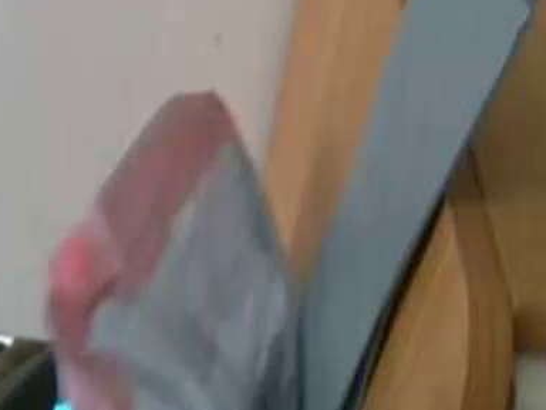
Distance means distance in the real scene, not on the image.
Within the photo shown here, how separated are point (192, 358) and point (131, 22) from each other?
1.013ft

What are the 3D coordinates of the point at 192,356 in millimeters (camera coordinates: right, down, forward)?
(-26, 38, 225)

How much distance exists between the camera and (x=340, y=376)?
0.775 feet

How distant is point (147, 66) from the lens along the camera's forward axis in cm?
51.2

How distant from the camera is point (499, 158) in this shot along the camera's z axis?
0.690 ft

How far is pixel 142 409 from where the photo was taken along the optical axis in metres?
0.200

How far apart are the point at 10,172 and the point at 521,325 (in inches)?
18.31

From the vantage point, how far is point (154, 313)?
21.8 cm

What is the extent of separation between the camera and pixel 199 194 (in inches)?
9.82

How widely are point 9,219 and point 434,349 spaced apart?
46.7 centimetres

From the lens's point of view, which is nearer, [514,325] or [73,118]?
[514,325]

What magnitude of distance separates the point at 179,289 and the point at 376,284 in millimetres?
65

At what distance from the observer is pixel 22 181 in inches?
21.87

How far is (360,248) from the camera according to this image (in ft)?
0.768

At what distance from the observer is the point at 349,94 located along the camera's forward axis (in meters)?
0.318

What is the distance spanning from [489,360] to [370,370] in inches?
2.50

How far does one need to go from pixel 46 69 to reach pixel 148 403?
352 mm

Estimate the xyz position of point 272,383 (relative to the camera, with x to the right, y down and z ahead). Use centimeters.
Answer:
(0.0, 5.1, 25.8)

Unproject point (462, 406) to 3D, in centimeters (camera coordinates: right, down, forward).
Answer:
(4.8, 3.8, 17.3)

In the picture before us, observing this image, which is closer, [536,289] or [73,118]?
[536,289]
